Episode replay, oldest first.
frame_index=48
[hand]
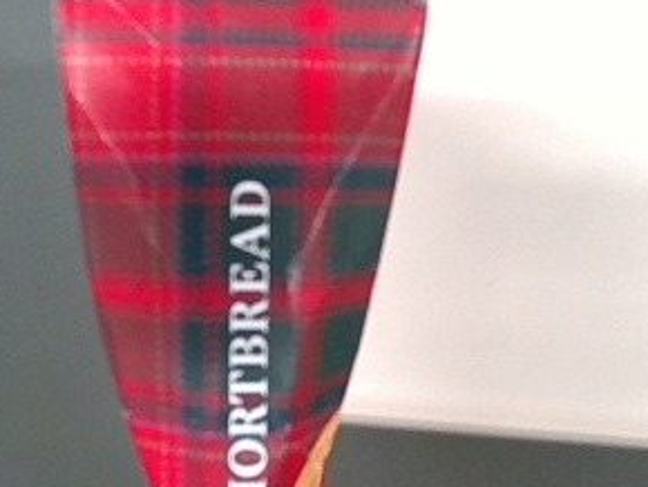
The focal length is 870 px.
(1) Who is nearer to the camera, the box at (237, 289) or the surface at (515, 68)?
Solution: The box at (237, 289)
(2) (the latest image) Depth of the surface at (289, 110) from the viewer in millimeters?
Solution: Approx. 98 millimetres
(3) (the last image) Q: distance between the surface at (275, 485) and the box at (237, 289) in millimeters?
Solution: Approx. 25 millimetres
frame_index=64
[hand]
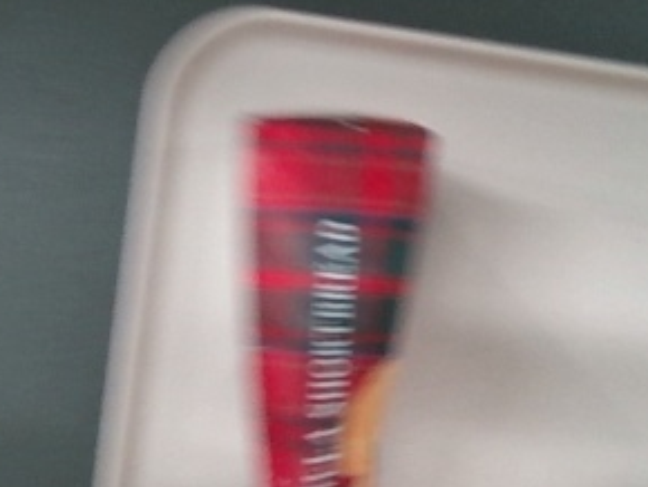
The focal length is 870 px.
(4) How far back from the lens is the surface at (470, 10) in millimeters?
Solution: Approx. 281 millimetres
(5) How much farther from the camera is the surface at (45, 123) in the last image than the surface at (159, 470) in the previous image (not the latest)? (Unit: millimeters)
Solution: 167 millimetres
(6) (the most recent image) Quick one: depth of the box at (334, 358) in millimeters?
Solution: Approx. 196 millimetres
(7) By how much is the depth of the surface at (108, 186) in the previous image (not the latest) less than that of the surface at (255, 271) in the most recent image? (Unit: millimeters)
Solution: 102 millimetres
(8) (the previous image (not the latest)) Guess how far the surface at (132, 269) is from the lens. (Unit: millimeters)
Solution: Approx. 101 millimetres
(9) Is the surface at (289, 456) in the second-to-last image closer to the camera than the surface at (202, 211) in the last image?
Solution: Yep
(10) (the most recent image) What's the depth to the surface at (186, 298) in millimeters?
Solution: Approx. 277 millimetres
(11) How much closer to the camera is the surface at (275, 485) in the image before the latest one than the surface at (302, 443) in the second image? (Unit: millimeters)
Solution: 93 millimetres
